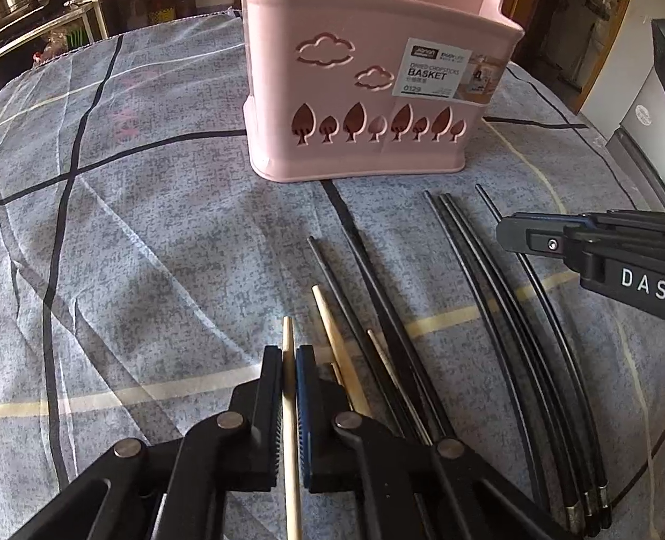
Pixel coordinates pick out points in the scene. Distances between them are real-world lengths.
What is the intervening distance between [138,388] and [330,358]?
8.3 centimetres

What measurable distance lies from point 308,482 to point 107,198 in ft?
0.600

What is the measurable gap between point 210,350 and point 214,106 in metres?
0.178

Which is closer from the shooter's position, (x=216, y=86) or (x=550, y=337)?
(x=550, y=337)

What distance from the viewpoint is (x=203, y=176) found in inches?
6.90

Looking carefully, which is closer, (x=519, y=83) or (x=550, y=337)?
(x=550, y=337)

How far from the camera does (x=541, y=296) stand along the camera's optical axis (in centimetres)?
16.5

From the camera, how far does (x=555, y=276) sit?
0.568ft

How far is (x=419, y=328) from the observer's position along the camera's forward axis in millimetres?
146

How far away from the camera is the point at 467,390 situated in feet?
0.442

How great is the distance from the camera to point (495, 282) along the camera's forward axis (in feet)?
0.537

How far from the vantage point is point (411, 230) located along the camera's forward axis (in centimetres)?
17.3

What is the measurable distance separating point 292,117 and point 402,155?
0.244 feet

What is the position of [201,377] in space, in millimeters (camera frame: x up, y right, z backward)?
(-44, -53, -122)

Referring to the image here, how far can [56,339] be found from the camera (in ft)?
0.376

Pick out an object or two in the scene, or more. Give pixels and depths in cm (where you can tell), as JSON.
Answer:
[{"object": "blue checked tablecloth", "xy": [123, 271], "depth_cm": 13.7}, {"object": "pale wooden chopstick", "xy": [293, 459]}]

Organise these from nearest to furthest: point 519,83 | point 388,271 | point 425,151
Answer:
point 388,271 → point 425,151 → point 519,83

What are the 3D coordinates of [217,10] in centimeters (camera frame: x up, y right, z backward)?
(106.2, -42.7, -97.2)
